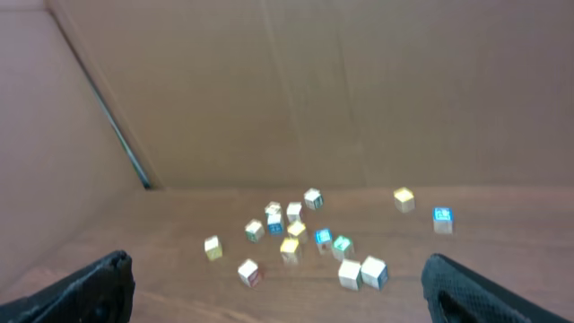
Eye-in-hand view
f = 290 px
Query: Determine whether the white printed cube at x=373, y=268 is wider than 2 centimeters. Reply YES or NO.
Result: YES
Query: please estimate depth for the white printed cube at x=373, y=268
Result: 46.7 centimeters
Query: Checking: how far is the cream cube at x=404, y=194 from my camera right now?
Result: 60.3 centimeters
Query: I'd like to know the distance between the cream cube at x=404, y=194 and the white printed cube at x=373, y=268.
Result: 20.1 centimeters
